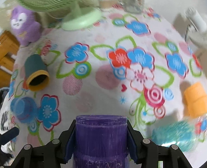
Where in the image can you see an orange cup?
(198, 98)

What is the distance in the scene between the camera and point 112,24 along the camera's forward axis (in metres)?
0.307

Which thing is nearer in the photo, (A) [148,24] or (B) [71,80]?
(B) [71,80]

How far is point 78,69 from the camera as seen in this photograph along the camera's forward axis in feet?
0.813

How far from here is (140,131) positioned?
6.95 inches

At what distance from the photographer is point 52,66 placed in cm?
26.8

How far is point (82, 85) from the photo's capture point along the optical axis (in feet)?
0.755

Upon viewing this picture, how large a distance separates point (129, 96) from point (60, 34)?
335 millimetres

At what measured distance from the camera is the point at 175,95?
0.194 m

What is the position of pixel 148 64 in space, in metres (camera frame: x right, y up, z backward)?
(0.114, 0.053, -0.232)

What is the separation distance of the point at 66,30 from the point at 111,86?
0.290 m

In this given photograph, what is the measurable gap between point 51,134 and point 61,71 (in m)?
0.166

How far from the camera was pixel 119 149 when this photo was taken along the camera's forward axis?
0.072 meters

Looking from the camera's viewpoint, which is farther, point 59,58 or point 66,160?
point 59,58

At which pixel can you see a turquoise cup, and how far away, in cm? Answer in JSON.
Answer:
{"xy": [173, 136], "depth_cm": 11.5}

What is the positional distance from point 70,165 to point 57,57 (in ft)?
0.988

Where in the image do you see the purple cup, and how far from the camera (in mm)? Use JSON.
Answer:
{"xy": [101, 151], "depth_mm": 67}

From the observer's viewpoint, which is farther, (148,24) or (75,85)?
(148,24)

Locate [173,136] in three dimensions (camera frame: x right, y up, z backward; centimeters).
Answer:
(11.5, -8.0, -11.6)

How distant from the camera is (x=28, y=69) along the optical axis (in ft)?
0.693
